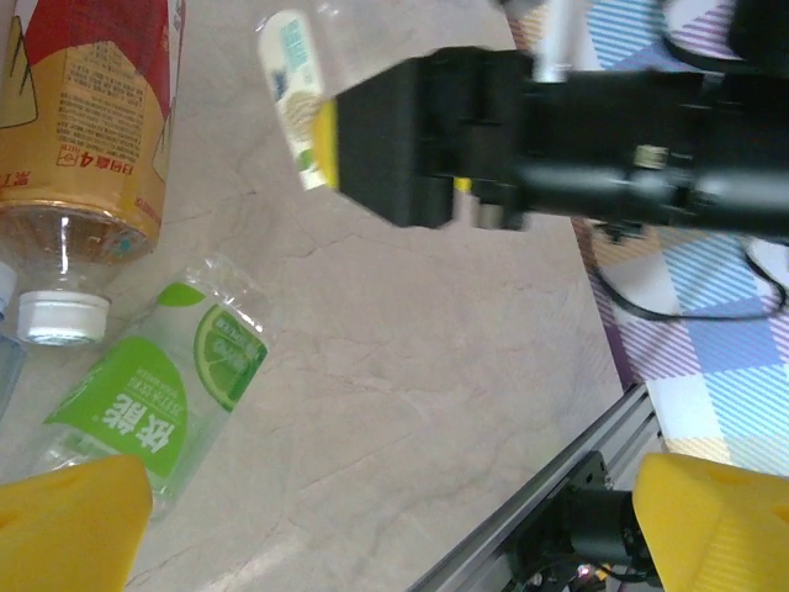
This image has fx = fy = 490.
- If the green lime label seen at x=228, y=354 and the white cap seen at x=53, y=317 got mixed up and traded places, where would the green lime label seen at x=228, y=354 sit relative to the white cap seen at x=53, y=317 afterward, left or right?
= left
- If the white cap seen at x=53, y=317 rolls and bumps the green lime label seen at x=228, y=354, does the green lime label seen at x=228, y=354 get pushed right or left as the camera sees it?
= right
